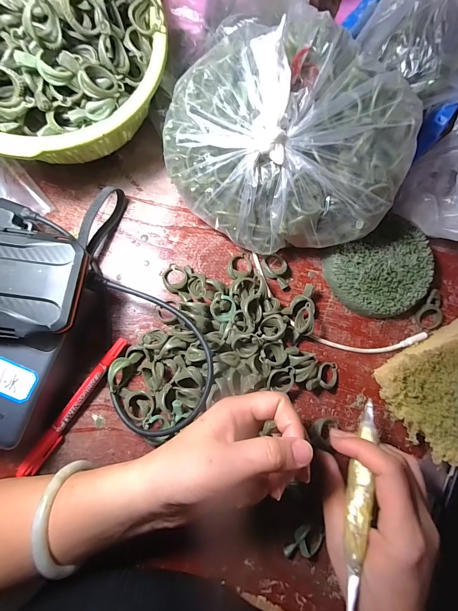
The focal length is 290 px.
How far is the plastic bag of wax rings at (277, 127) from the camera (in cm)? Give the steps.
Opposite edges: (192, 65), (387, 214)
True span across the line of sight ~ 20.7 cm
Apparent span = sqrt((387 - 192)**2 + (214 - 65)**2) = 245 px
Distance from the camera = focal length * true span / apparent span = 290 * 20.7 / 245 = 24.5 cm
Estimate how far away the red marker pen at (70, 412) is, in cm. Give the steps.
Opposite edges: (126, 341), (22, 476)
True span across the line of sight ~ 15.1 cm
Apparent span = sqrt((126 - 22)**2 + (476 - 341)**2) = 170 px
Distance from the camera = focal length * true span / apparent span = 290 * 15.1 / 170 = 25.8 cm
